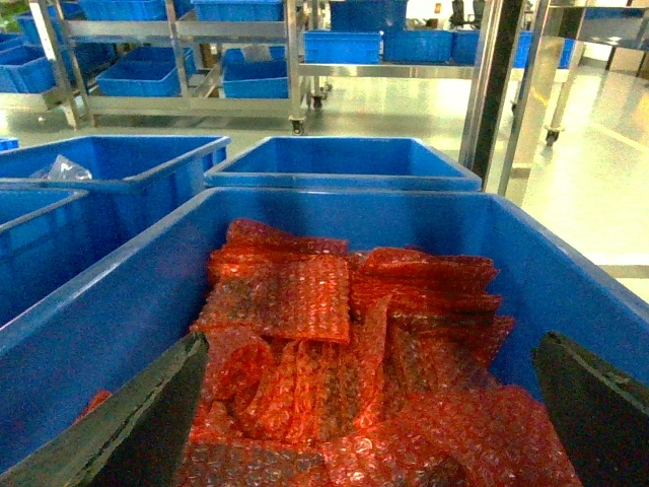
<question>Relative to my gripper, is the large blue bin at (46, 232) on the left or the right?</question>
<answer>left</answer>
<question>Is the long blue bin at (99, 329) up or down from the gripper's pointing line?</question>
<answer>down</answer>
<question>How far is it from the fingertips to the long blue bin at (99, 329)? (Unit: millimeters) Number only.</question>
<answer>223</answer>
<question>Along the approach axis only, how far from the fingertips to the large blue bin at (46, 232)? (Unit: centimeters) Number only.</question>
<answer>29.3</answer>
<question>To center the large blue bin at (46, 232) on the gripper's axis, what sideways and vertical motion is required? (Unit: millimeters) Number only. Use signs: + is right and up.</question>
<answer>-313, -124</answer>
